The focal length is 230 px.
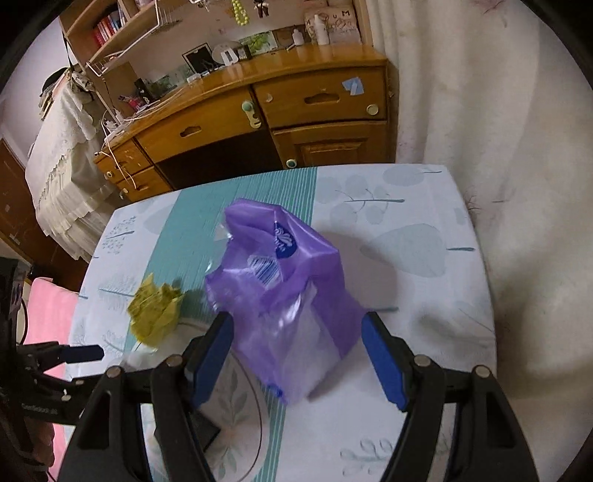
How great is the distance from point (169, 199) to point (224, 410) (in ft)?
1.09

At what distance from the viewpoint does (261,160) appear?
2.256 feet

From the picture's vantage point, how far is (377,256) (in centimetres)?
20.4

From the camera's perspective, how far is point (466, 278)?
16.9cm

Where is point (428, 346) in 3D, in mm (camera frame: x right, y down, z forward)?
(108, 75, 153)

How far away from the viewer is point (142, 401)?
0.199 feet

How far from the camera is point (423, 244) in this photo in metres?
0.20

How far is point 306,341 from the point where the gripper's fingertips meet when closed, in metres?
0.02

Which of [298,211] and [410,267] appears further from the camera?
[298,211]

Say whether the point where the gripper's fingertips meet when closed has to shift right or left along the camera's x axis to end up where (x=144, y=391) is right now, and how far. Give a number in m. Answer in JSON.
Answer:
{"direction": "left", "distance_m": 0.060}

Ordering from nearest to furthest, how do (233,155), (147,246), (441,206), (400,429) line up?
1. (400,429)
2. (441,206)
3. (147,246)
4. (233,155)

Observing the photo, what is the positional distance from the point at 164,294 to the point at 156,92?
1.27 meters

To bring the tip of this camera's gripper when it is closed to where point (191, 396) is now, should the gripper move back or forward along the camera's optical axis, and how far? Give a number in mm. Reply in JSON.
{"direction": "back", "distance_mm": 67}

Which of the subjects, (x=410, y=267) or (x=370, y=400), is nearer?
(x=370, y=400)

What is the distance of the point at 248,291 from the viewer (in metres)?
0.17

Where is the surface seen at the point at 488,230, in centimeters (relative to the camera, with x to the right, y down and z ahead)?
(20.0, -2.6, 17.5)

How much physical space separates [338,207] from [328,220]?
2.0 cm

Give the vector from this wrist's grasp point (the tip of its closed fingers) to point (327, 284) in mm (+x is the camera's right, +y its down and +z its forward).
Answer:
(17, -18, 10)

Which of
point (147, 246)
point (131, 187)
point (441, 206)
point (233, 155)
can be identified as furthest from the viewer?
point (131, 187)

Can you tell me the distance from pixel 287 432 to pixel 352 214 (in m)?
0.22

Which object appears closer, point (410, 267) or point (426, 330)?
point (426, 330)

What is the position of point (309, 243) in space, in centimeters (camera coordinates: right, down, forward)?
(0.8, -0.7, 14.1)

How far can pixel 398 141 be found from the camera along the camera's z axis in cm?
44.7

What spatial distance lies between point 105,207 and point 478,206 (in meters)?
1.38

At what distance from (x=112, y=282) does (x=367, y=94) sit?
0.68 metres

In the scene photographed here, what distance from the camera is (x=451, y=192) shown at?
216mm

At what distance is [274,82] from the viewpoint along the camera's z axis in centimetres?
44.4
